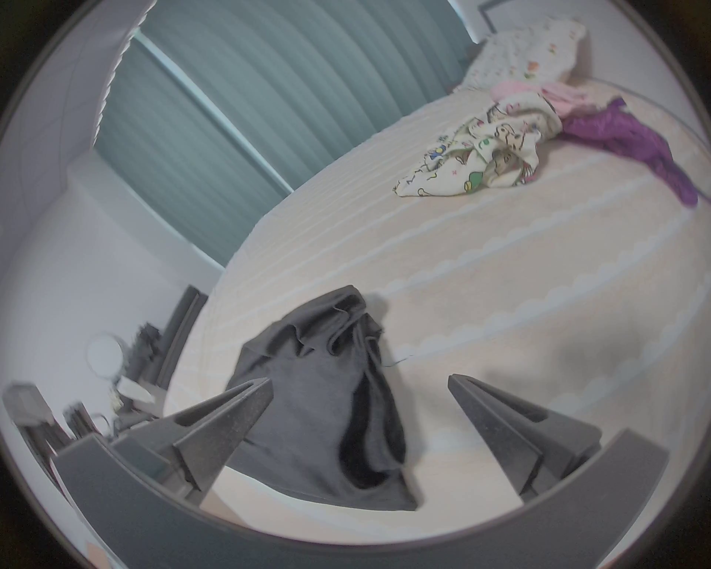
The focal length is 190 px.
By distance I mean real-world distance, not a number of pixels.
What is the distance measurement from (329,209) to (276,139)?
1257mm

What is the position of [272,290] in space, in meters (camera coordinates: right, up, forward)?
(-0.190, -0.013, 0.424)

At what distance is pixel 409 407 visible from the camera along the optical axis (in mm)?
138

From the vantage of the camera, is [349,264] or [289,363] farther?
[349,264]

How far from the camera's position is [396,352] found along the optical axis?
6.85 inches

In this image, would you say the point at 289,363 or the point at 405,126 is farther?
the point at 405,126

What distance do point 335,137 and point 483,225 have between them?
1.465 metres

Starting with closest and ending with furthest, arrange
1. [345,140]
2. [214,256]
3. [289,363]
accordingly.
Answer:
[289,363] → [345,140] → [214,256]

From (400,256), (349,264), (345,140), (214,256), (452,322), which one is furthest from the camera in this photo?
(214,256)

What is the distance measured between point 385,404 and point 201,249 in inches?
110.82

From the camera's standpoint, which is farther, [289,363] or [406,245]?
[406,245]

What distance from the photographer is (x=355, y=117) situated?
1084mm

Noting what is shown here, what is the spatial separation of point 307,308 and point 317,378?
3.06 inches

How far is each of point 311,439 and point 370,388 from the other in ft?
0.253

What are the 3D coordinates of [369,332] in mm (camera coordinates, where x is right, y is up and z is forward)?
(14, -47, 188)

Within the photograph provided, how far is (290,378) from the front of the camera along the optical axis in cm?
20.3

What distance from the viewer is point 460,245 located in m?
0.196

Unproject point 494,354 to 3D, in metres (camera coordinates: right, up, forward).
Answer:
(0.106, -0.053, 0.122)

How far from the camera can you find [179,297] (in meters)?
1.738

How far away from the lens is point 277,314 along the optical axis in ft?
1.143

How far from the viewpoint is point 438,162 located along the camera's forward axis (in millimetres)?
262

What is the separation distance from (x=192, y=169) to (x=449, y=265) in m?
2.236

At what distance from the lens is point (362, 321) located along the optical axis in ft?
0.622
